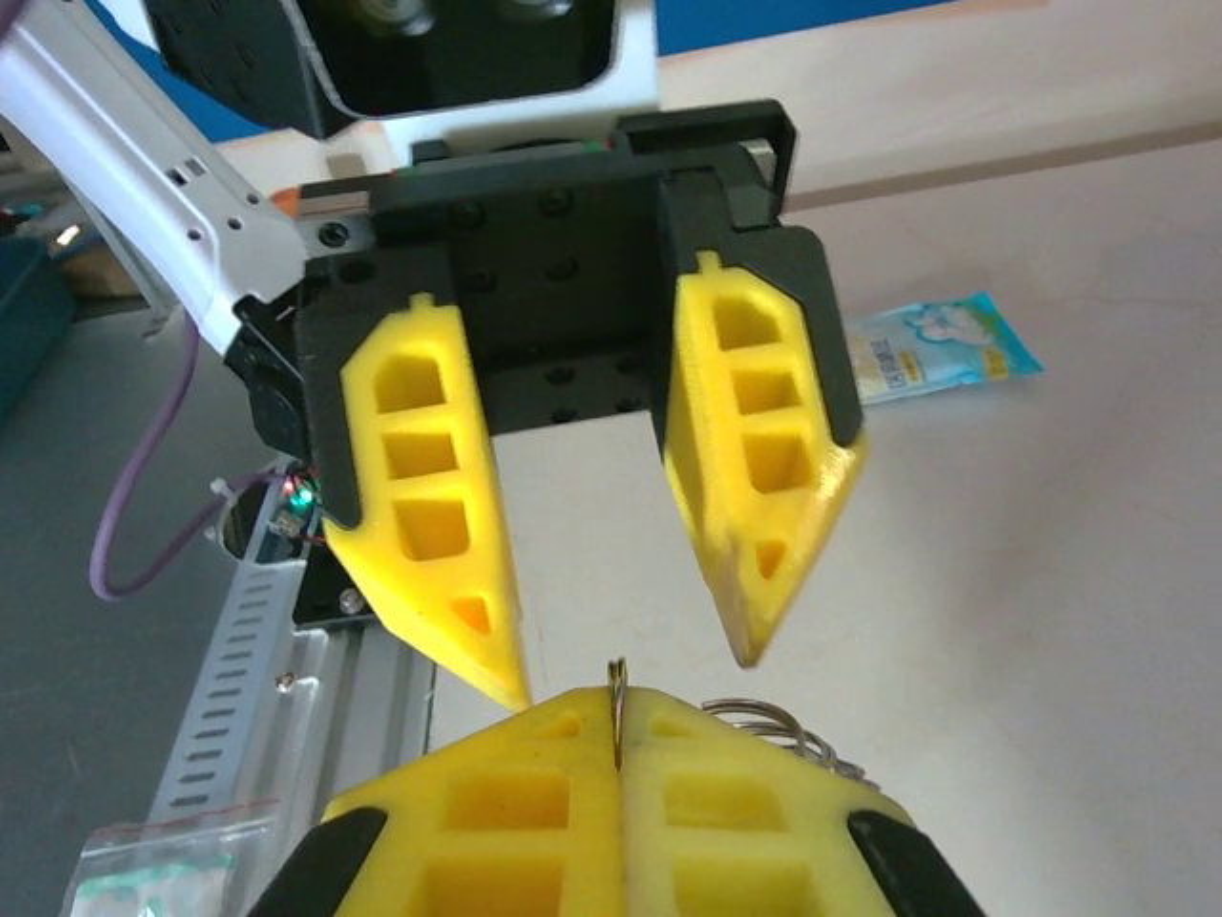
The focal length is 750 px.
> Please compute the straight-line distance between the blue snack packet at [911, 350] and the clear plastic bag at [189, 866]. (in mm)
461 millimeters
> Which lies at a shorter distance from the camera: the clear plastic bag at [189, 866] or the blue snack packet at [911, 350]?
the clear plastic bag
